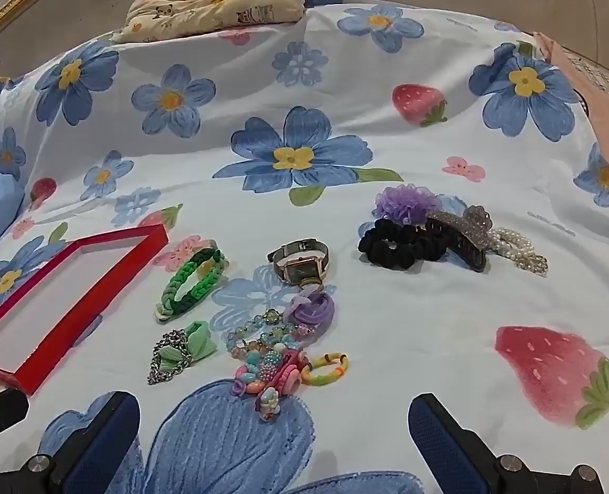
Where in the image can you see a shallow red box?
(75, 309)

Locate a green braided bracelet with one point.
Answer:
(192, 281)

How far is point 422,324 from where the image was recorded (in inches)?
9.13

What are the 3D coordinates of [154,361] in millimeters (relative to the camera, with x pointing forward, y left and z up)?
(222, 117, -87)

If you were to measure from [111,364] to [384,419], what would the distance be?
219mm

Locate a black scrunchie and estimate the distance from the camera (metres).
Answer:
[396, 245], 0.315 metres

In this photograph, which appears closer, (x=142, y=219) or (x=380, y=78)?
(x=142, y=219)

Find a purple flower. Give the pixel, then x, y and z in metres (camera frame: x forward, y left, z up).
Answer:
(403, 203), at (0.380, -0.120, 0.055)

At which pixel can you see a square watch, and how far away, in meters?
(301, 261), 0.302 meters

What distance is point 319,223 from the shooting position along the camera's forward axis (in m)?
0.389

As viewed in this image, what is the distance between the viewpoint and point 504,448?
0.129 m

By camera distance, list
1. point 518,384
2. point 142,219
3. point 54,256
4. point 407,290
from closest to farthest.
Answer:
point 518,384 < point 407,290 < point 54,256 < point 142,219

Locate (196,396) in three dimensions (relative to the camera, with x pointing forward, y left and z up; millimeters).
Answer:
(186, 70, -96)

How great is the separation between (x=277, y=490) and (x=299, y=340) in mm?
118

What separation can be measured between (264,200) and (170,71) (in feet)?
1.328

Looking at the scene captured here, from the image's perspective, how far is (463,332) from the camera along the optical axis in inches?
8.60

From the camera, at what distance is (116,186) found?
0.604 meters

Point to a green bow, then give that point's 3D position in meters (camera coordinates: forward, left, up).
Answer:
(174,352), at (0.217, 0.097, -0.077)

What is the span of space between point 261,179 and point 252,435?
0.432m

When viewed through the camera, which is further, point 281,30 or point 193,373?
point 281,30

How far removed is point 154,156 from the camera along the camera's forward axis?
63.7cm

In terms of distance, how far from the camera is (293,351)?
21.2 cm

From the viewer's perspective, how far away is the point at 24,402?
108 millimetres
